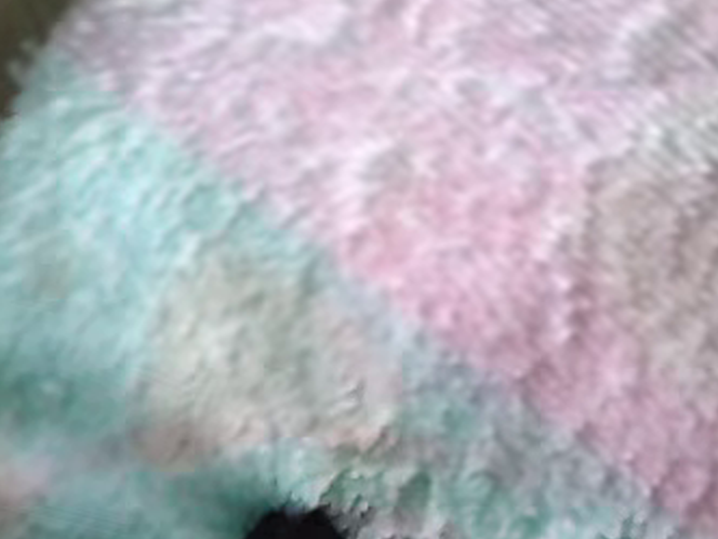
depth of the spot at (225, 388)
[1] 2.3 in
[2] 4.9 in
[3] 1.1 in
[4] 0.5 in
2

depth of the tea towel at (546, 247)
[1] 2.4 in
[2] 4.9 in
2

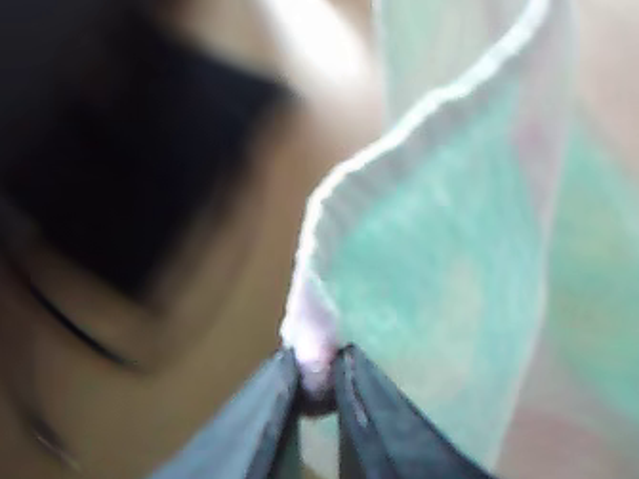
depth of the spot at (159, 321)
[1] 40.8 in
[2] 20.4 in
2

depth of the spot at (10, 478)
[1] 9.3 in
[2] 19.9 in
[3] 42.9 in
2

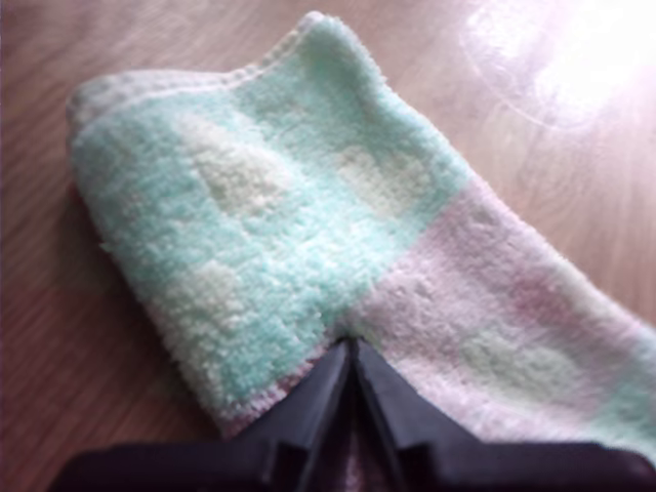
depth of the tea towel at (268, 236)
[1] 2.7 in
[2] 9.5 in
[3] 18.1 in
[4] 5.0 in
4

depth of the wooden table at (62, 339)
[1] 8.1 in
[2] 4.3 in
2

